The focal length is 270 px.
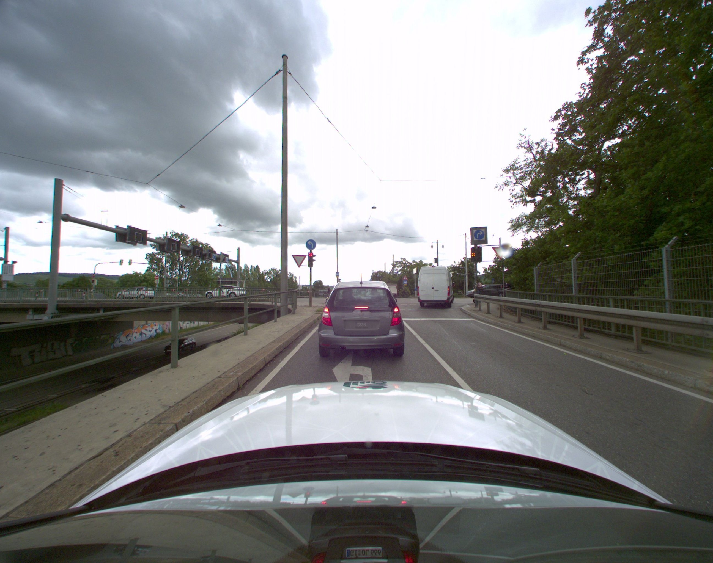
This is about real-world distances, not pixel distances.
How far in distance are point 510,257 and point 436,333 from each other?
39.4 feet

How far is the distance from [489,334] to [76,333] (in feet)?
146

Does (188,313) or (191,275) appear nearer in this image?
(188,313)

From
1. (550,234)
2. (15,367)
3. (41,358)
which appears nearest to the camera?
(550,234)

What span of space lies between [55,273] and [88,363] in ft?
62.3

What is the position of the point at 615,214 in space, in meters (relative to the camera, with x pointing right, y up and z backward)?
(9.56, 2.43, -10.03)

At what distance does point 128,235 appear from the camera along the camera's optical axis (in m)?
21.5

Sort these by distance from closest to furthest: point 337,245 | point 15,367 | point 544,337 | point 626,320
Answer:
1. point 626,320
2. point 544,337
3. point 15,367
4. point 337,245

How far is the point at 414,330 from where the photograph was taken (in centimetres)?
847

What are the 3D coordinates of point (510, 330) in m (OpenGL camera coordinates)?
(4.70, -1.57, -8.41)

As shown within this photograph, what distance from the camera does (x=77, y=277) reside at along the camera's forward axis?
4819cm

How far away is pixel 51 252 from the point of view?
54.6 feet

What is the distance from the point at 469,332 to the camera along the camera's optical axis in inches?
319

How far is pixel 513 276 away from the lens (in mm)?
16699

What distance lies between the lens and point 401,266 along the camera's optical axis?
72.5 m

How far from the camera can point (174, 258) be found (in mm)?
70737

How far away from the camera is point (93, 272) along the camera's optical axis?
44.1 meters

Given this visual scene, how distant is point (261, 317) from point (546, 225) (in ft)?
59.3

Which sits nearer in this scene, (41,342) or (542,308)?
(542,308)

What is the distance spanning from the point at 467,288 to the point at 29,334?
56.3 meters

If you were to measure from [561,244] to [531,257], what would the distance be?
1.42m

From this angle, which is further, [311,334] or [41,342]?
[41,342]

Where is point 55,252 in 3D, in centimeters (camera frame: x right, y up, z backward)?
(-1908, 167, -1663)
